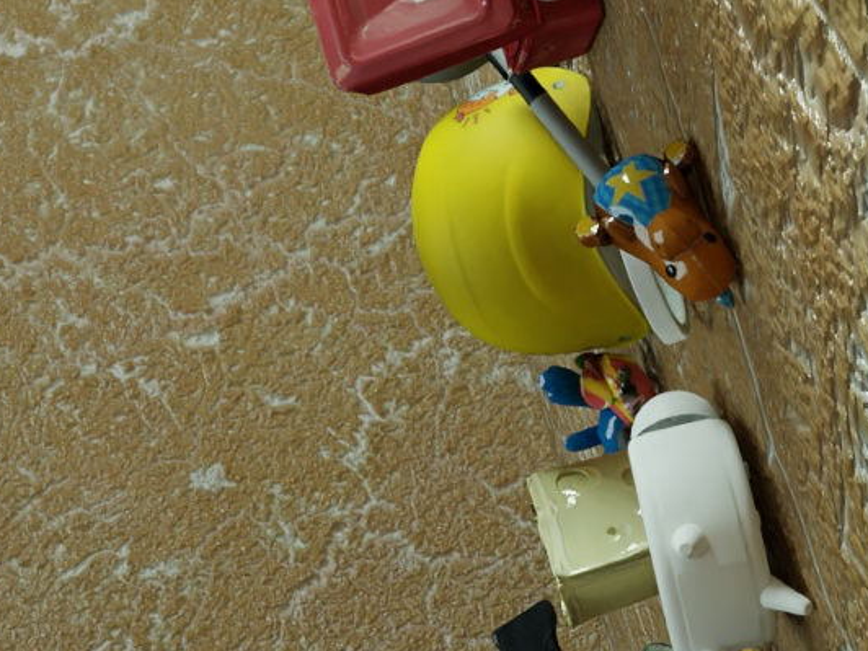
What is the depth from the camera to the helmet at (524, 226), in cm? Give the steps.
Edge pixels: (493, 85), (558, 355)
Real size across the view ≈ 20.0 cm
Apparent size = √((558 - 493)² + (355 - 85)²) = 278 px
Focal length ≈ 1500 px
Depth = focal length × real size / apparent size = 1500 × 20.0 / 278 = 107.9 cm
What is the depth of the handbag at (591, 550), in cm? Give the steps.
Edge pixels: (573, 463), (610, 612)
Real size across the view ≈ 10.9 cm
Apparent size = √((610 - 573)² + (612 - 463)²) = 154 px
Depth = focal length × real size / apparent size = 1500 × 10.9 / 154 = 106.2 cm
